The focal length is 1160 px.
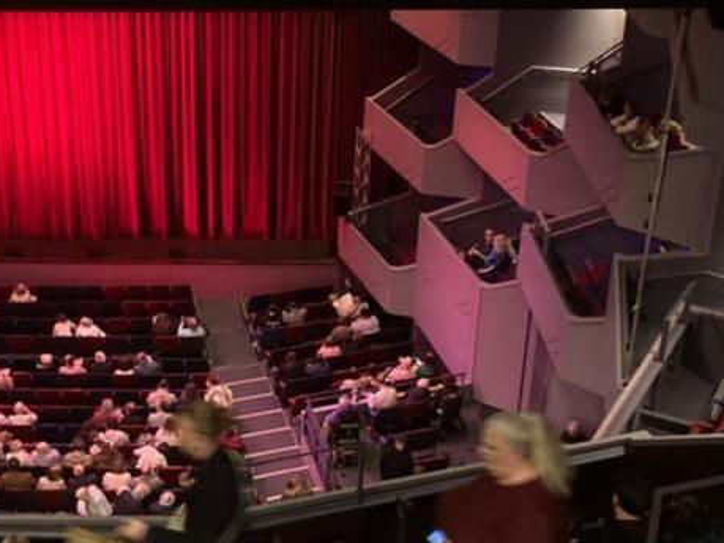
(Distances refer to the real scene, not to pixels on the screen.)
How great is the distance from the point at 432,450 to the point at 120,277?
7.26 metres

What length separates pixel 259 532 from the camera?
15.6ft

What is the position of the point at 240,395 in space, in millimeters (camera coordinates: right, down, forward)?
(-1466, 1497, 13917)

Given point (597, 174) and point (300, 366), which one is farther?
point (300, 366)

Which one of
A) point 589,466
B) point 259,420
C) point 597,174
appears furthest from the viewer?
point 259,420

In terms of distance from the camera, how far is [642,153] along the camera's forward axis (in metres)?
10.2

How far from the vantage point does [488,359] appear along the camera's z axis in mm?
13067

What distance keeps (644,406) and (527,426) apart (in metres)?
4.75

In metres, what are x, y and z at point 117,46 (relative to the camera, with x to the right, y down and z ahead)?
(-3.69, -3.40, 17.37)

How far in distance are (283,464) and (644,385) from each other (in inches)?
215

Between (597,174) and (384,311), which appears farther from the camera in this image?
(384,311)

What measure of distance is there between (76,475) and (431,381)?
436 cm

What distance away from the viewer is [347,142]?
17640 millimetres

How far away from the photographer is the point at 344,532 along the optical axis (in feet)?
16.4

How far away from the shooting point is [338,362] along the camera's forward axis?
1403 centimetres

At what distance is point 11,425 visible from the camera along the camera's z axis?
37.9ft

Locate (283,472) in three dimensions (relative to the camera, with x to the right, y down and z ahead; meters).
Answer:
(-0.82, 2.10, 12.04)

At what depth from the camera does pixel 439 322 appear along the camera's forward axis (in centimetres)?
1381

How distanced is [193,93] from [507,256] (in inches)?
259

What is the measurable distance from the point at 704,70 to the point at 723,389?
8.63 feet

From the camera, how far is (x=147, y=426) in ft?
38.8

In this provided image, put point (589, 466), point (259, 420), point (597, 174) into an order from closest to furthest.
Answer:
1. point (589, 466)
2. point (597, 174)
3. point (259, 420)

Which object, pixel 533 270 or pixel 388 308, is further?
pixel 388 308
